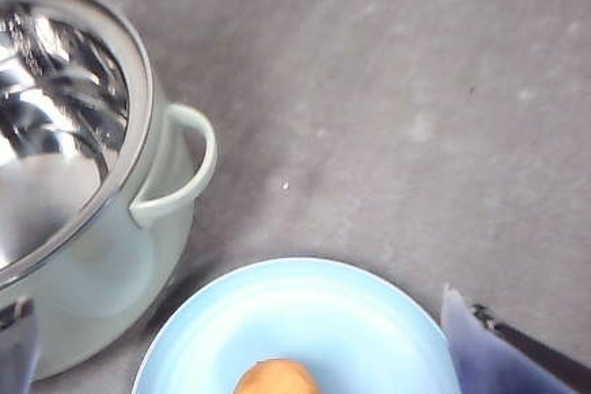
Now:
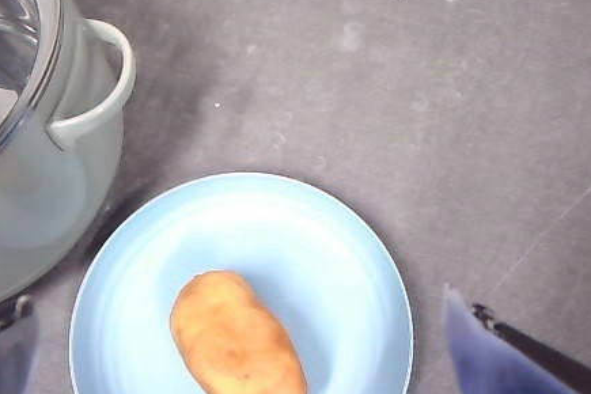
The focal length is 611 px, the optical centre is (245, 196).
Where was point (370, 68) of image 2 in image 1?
[440, 160]
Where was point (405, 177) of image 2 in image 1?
[474, 274]
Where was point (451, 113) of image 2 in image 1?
[524, 211]
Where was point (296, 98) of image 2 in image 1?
[365, 184]
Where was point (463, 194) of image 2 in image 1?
[535, 298]
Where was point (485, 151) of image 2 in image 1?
[559, 254]
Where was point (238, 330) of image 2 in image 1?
out of view
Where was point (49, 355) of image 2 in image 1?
out of view
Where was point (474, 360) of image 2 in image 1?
on the gripper
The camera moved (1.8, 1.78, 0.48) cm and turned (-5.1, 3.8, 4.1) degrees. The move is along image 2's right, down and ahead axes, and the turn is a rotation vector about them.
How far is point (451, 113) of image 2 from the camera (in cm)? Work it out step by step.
Match in image 1: (524, 211)
Lens distortion: small
Corrected for the turn = (524, 211) rotated by (5.1, -3.8, -4.1) degrees = (476, 139)
Disparity in y = 139 - 113 = 26 px
Pixels from centre = 139 - 196 = -57 px
Depth = (focal length × move down - pixels from centre × move ahead) / disparity = (611 × 1.78 - (-57) × 0.48) / 26 = (1087.58 - (-27.36)) / 26 = 1114.94 / 26 = 42.9 cm
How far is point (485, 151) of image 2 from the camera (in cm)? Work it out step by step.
Match in image 1: (559, 254)
Lens distortion: small
Corrected for the turn = (559, 254) rotated by (5.1, -3.8, -4.1) degrees = (510, 178)
Disparity in y = 178 - 151 = 27 px
Pixels from centre = 178 - 196 = -18 px
Depth = (focal length × move down - pixels from centre × move ahead) / disparity = (611 × 1.78 - (-18) × 0.48) / 27 = (1087.58 - (-8.64)) / 27 = 1096.22 / 27 = 40.6 cm
